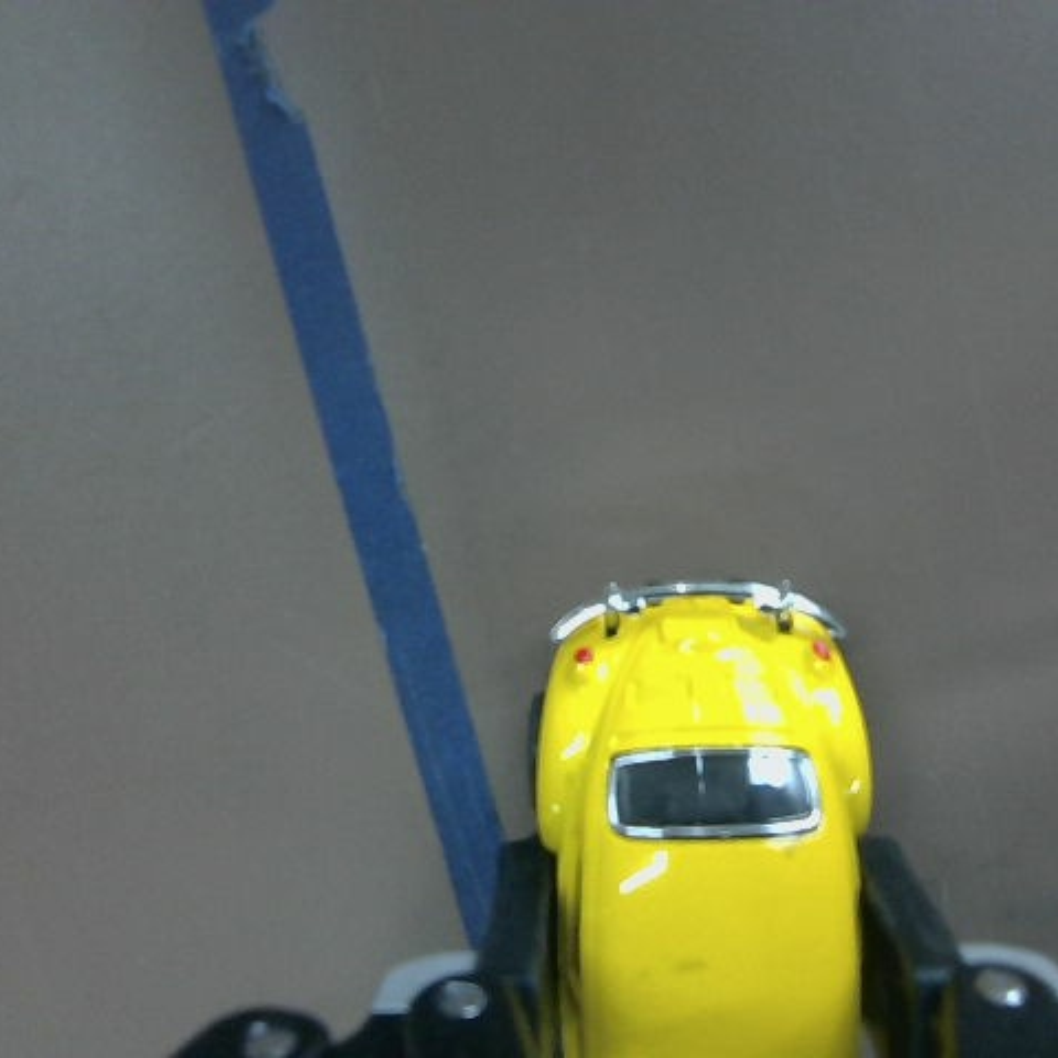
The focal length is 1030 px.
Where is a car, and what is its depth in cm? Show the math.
Location: (704, 783)
Opposite edges: (538, 819), (867, 819)
Size in the image = 867 - 538 = 329 px
Real size ≈ 4.7 cm
Distance = focal length · real size / size in the image = 1030 · 4.7 / 329 = 14.7 cm
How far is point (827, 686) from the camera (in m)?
0.149
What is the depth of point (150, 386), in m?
0.156
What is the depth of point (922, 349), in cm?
15.7
